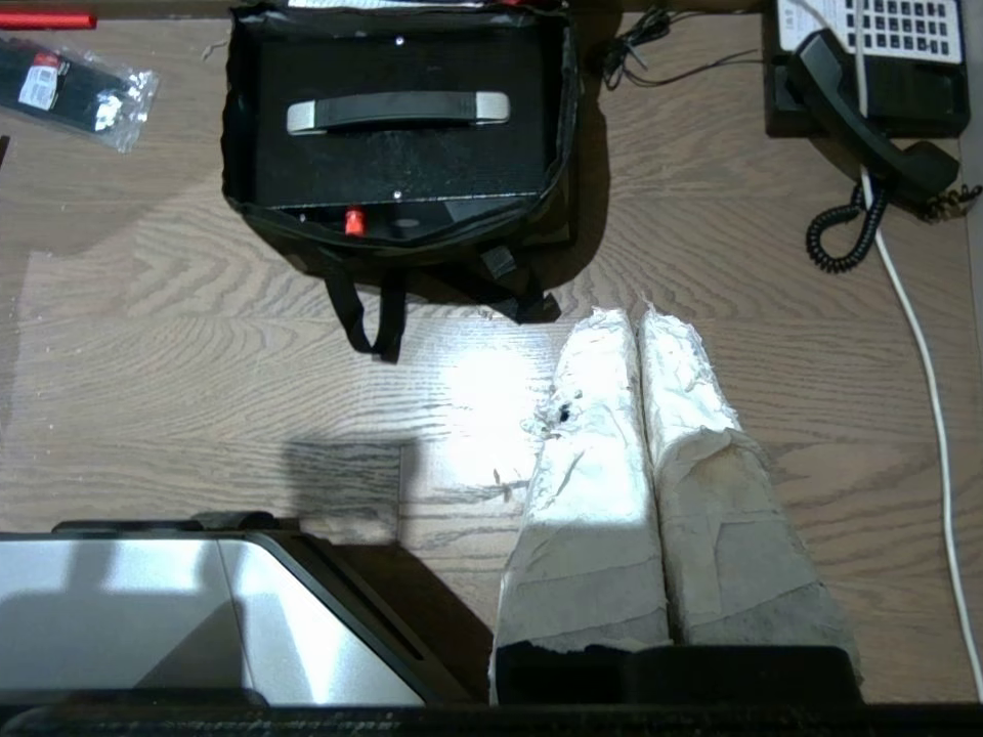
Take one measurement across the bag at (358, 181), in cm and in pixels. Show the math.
True span ≈ 30.6 cm
Edges: (223, 181), (572, 181)
Span in the image = 572 - 223 = 349 px
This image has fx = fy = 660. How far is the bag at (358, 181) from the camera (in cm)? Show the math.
Distance from the camera = focal length * true span / span in the image = 660 * 30.6 / 349 = 57.9 cm
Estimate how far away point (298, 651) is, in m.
0.412
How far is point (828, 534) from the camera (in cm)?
67.2
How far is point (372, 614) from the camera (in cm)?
46.4
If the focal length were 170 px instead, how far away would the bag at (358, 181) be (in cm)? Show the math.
Distance from the camera = focal length * true span / span in the image = 170 * 30.6 / 349 = 14.9 cm
